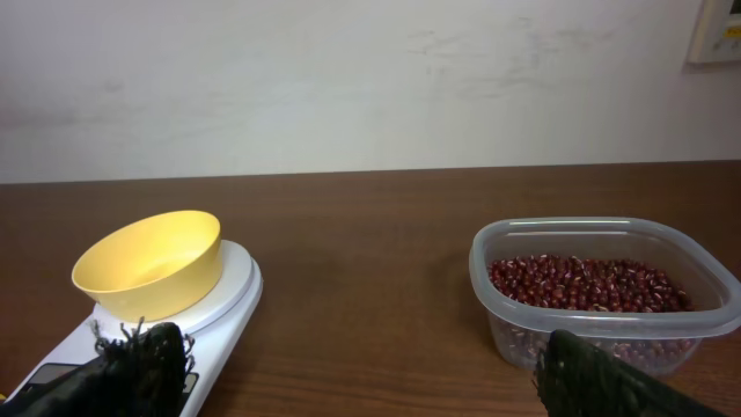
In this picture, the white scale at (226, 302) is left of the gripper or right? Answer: Left
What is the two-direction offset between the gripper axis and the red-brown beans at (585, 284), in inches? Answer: 6.5 inches to the right and 3.9 inches down
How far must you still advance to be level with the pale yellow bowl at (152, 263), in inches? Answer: 9.5 inches
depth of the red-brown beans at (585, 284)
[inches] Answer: 11.1 inches
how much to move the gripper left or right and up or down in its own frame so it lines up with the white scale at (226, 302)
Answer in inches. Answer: 4.9 inches to the left and 5.5 inches down
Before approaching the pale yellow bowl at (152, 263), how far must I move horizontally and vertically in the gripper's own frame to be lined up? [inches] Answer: 8.5 inches to the left and 5.3 inches down
